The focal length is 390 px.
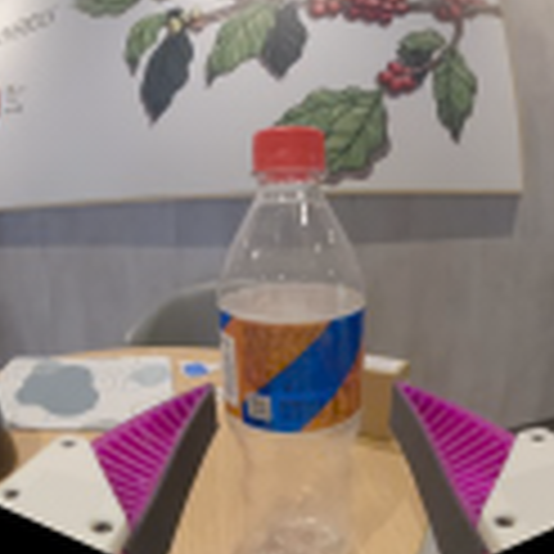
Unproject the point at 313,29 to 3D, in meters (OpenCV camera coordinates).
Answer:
(0.108, -0.805, 1.102)

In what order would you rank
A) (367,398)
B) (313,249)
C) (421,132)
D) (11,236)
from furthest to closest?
(11,236) → (421,132) → (367,398) → (313,249)

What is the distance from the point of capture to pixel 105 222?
1.367 m

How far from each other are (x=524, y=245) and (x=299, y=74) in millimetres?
990

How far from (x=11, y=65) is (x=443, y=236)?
1916mm

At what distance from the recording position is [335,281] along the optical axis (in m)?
0.139

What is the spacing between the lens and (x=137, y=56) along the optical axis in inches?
46.42

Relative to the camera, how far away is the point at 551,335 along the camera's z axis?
4.181ft

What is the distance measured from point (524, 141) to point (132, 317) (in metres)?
1.587

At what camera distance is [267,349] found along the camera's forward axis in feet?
0.454

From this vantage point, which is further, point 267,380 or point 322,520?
point 322,520

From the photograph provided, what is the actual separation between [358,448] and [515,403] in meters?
1.415

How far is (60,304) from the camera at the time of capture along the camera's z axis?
4.839 feet

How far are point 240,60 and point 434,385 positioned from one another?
1337 millimetres

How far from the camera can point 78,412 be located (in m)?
0.374

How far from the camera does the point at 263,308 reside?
0.138 metres

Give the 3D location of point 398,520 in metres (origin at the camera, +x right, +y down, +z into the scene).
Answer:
(0.079, 0.169, 0.222)

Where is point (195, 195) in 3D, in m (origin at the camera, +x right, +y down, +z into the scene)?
(-0.270, -0.263, 1.264)

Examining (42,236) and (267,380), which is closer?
(267,380)

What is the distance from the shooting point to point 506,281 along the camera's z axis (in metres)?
1.249

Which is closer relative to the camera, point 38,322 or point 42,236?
point 42,236

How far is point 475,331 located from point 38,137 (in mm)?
1833

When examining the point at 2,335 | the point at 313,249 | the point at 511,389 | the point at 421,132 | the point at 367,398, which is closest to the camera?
the point at 313,249
